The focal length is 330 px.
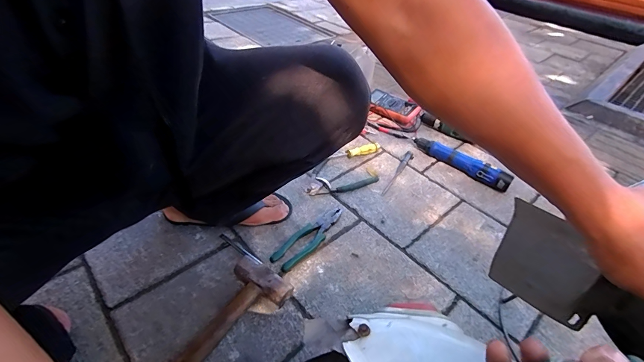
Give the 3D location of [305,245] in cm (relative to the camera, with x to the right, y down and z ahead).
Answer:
(-3.4, 13.4, 67.8)

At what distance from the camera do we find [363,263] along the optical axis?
65.7cm

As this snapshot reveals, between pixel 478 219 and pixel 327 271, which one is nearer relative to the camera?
pixel 327 271

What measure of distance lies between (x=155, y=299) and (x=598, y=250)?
61.1cm

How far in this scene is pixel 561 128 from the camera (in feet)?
0.88

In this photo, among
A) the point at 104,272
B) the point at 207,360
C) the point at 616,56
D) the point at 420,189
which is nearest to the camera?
the point at 207,360

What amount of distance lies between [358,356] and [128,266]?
1.583ft

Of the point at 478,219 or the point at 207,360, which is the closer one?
the point at 207,360

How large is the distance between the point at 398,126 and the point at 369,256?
19.98 inches

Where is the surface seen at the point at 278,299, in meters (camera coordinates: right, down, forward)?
(-0.074, 0.199, 0.551)

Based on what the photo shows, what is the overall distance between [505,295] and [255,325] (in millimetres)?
466

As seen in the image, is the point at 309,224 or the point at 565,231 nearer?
the point at 565,231

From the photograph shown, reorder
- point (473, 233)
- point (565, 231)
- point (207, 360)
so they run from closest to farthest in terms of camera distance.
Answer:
point (565, 231)
point (207, 360)
point (473, 233)

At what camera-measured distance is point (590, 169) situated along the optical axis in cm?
26.2

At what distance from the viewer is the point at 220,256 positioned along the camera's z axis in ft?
2.10

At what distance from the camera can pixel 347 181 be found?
83.6 cm

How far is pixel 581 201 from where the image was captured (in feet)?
0.89

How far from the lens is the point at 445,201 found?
80.9 cm

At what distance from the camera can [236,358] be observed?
509 mm

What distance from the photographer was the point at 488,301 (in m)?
0.61

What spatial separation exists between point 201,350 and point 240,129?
0.34 metres

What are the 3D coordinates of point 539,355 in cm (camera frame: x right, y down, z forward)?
(16.5, 13.2, 25.1)

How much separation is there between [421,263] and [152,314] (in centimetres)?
50.4
